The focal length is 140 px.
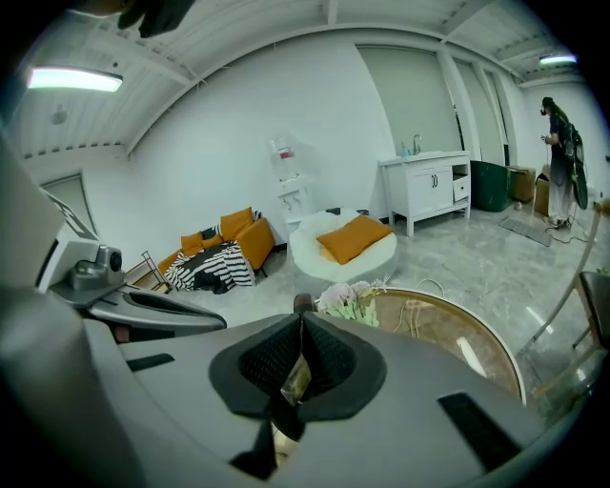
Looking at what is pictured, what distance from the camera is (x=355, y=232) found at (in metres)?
1.143

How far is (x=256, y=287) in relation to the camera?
1.346 metres

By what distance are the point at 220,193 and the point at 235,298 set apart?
131.7 cm

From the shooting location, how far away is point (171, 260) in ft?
5.682

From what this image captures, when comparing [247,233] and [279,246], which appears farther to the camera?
[279,246]

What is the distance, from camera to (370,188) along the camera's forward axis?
153.4 centimetres

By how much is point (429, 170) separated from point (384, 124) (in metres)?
0.737

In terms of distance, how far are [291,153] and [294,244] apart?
0.870 metres

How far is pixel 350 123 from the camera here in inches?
50.27

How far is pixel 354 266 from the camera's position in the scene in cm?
90.6

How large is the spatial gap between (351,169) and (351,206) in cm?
42.6

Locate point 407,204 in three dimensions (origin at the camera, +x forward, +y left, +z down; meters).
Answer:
(1.177, -0.980, -0.338)

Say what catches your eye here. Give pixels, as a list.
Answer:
- thin yellowish tea bag (295, 376)

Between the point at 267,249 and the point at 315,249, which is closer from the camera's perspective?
the point at 315,249

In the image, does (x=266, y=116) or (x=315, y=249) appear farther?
(x=266, y=116)

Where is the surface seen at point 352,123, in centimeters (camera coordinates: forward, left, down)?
(127.4, -52.3, -127.2)

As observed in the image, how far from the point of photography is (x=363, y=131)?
129.5cm

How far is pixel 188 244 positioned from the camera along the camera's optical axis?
1822 mm
